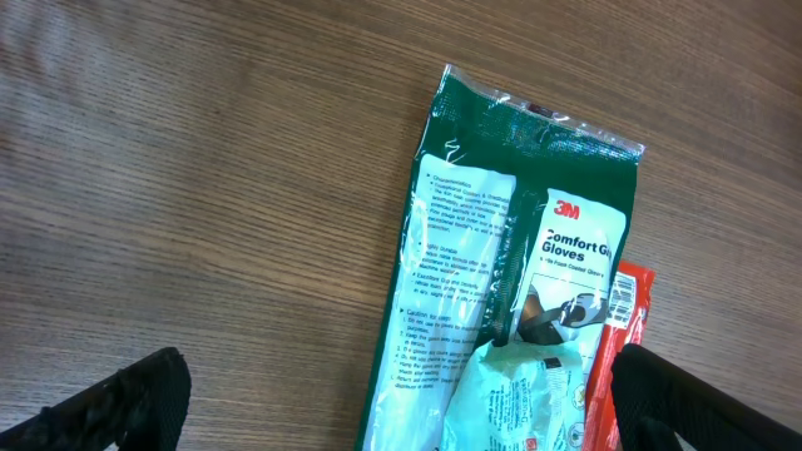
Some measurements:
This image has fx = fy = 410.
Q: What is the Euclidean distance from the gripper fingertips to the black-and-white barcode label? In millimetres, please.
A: 196 mm.
